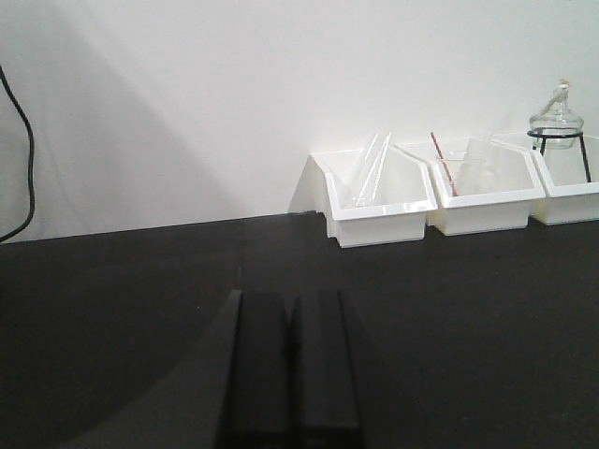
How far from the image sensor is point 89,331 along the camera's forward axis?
522 mm

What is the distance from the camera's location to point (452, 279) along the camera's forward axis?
0.570 m

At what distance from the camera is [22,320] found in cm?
56.1

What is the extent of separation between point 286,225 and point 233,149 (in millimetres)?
173

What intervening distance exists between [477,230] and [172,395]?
2.281ft

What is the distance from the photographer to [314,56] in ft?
2.661

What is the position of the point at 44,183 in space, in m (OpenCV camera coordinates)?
(-0.436, -0.035, 0.826)

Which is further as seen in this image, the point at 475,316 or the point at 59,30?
the point at 59,30

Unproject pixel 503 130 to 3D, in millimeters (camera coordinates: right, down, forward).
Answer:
(405, -138, 884)

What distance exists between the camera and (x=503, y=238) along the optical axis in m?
0.671

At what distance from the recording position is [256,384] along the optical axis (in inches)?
3.29

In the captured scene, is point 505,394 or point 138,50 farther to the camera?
point 138,50

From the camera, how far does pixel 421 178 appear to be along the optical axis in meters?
0.691

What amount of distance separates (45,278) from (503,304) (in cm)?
61.2

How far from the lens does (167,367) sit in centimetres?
44.7

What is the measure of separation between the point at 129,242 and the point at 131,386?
0.409 meters

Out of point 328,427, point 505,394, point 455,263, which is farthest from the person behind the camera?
point 455,263

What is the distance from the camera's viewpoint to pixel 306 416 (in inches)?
2.92

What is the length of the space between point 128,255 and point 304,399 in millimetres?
709

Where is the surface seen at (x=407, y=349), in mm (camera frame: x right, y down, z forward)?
(112, 139, 442)

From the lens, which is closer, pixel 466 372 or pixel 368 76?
pixel 466 372

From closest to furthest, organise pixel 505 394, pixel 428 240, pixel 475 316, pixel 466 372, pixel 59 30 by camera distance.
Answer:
pixel 505 394 → pixel 466 372 → pixel 475 316 → pixel 428 240 → pixel 59 30

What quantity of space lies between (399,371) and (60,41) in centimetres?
72.5
